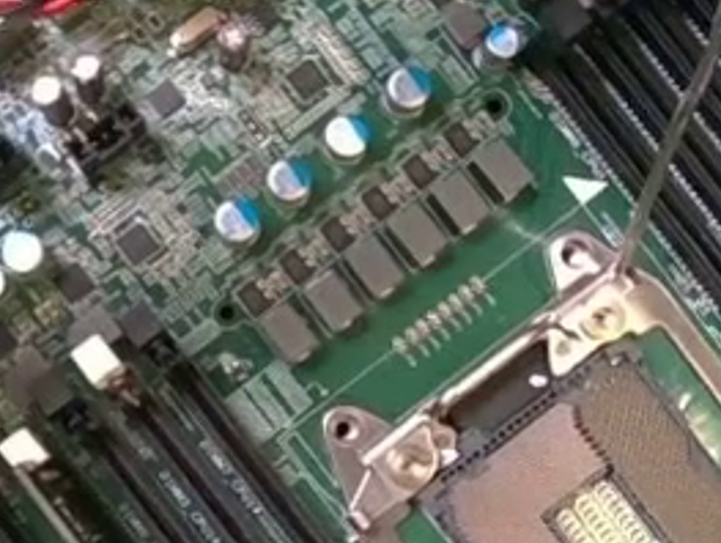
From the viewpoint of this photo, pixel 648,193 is 19.5 cm away.
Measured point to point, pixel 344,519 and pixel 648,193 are 8.0 cm apart.
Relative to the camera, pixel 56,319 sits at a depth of 20.8 cm.
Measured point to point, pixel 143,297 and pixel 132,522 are 4.4 cm apart.
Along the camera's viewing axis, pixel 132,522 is 20.4 cm out.
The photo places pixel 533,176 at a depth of 22.4 cm.
